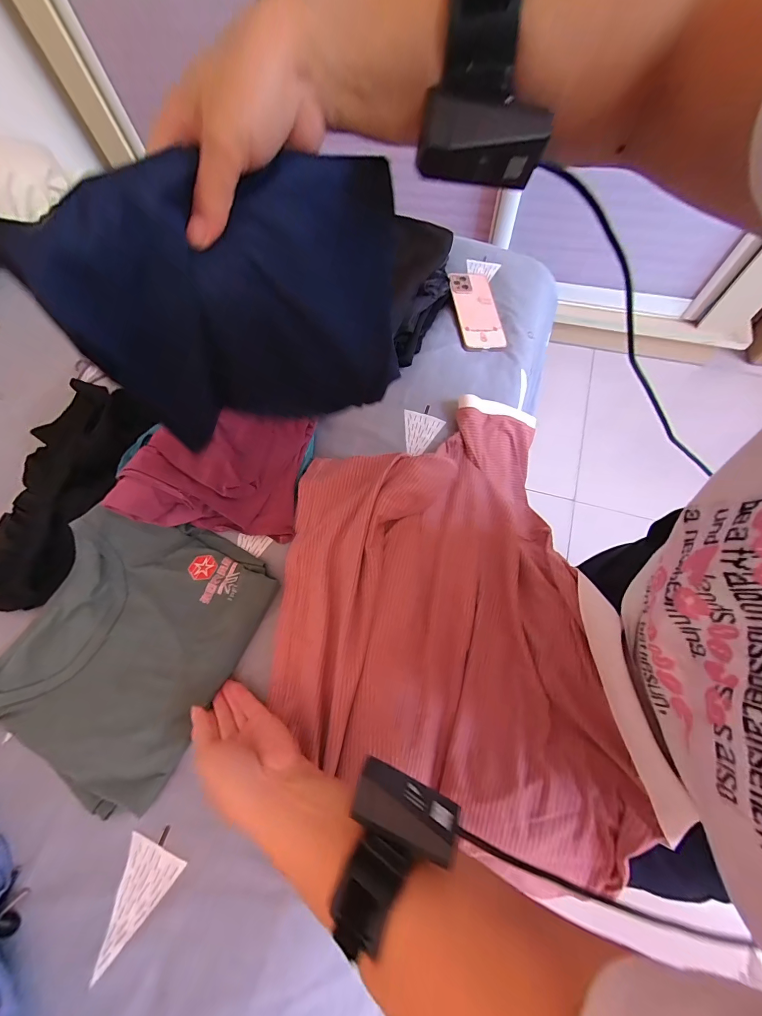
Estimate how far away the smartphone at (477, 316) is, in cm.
59.9
